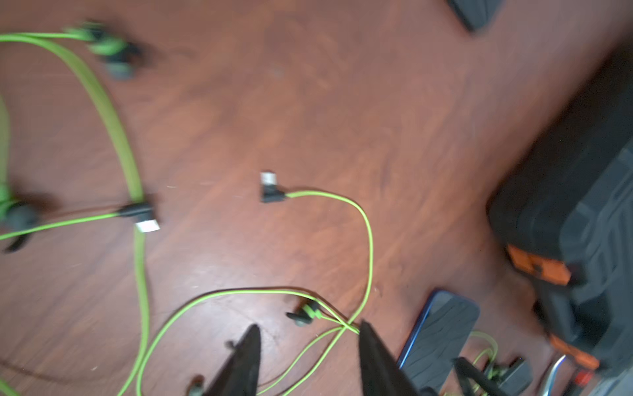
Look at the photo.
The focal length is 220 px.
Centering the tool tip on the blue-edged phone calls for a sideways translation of 6.5 inches to the right.
